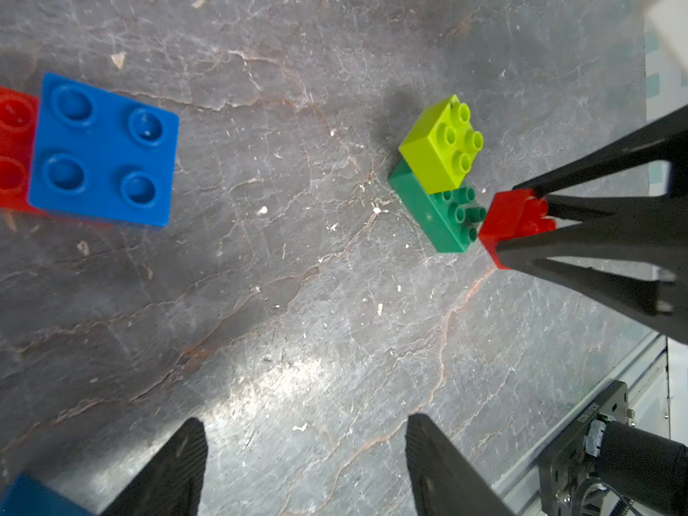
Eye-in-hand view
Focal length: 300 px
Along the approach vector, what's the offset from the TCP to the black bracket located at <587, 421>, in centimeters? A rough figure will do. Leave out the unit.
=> 15
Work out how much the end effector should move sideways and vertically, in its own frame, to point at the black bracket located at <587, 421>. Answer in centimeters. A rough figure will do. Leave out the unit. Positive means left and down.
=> [-30, 19]
